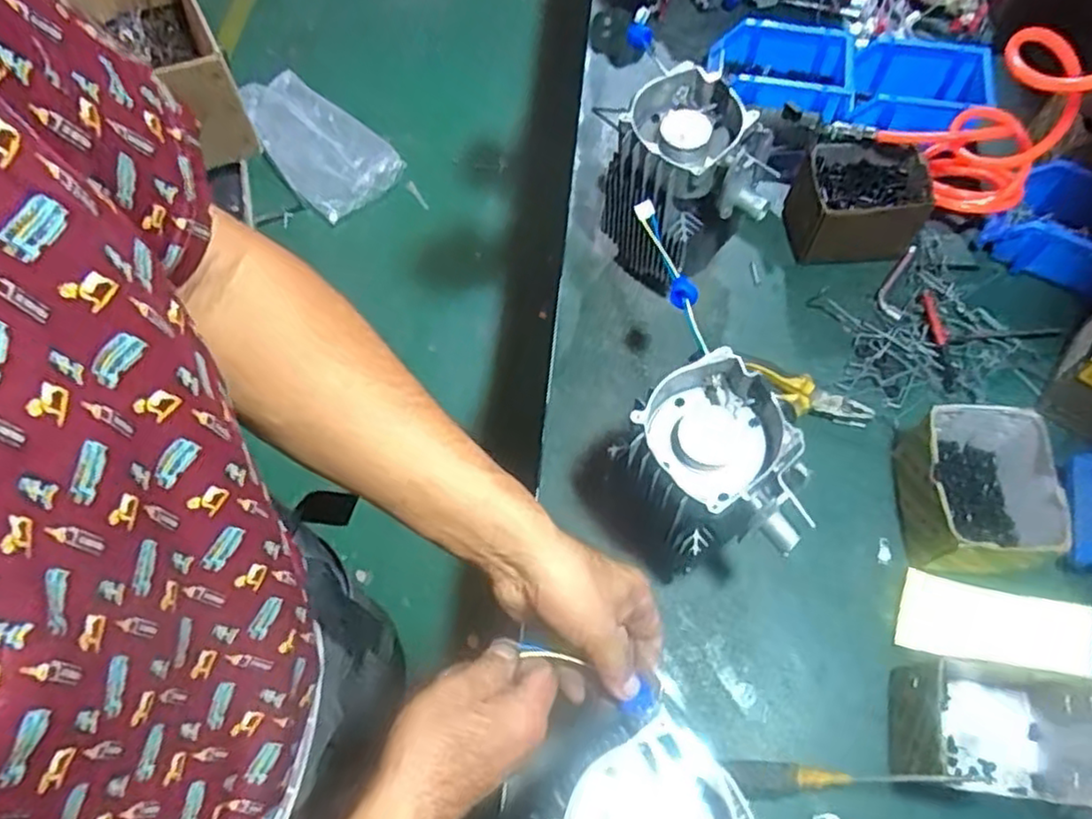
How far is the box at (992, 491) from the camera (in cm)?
70.5
